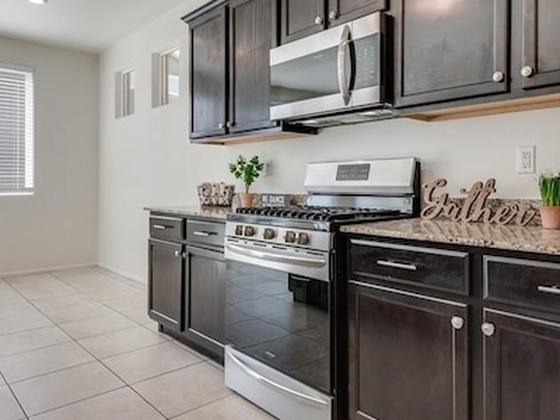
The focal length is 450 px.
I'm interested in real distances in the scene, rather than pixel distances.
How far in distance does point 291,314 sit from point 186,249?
3.56 feet

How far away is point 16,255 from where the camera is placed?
5.18m

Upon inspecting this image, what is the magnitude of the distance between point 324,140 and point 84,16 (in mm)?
3016

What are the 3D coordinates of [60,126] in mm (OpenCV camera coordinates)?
(-2636, -1011, 5365)

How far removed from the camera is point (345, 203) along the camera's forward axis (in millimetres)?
2599

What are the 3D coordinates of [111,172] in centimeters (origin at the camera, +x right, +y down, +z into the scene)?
(-202, -45, 539)

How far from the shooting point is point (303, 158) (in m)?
2.96

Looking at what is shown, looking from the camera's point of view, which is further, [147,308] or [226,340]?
[147,308]

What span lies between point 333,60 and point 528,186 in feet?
3.46

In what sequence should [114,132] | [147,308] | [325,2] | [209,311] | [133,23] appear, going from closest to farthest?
1. [325,2]
2. [209,311]
3. [147,308]
4. [133,23]
5. [114,132]

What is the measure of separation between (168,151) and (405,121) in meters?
2.60

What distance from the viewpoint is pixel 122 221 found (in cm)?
517

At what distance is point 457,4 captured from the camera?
175 centimetres

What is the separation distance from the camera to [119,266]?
5.22 m

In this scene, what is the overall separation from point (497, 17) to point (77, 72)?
5.13 meters

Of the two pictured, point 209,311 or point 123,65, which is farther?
point 123,65

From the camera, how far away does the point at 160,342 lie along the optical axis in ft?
10.4

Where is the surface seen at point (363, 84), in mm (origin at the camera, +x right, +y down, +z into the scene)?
(388, -587, 2064)

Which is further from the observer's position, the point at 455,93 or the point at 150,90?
the point at 150,90

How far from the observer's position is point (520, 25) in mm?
1594

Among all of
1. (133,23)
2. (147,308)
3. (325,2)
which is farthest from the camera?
(133,23)

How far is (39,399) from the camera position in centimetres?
237

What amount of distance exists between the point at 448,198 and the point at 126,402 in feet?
6.19
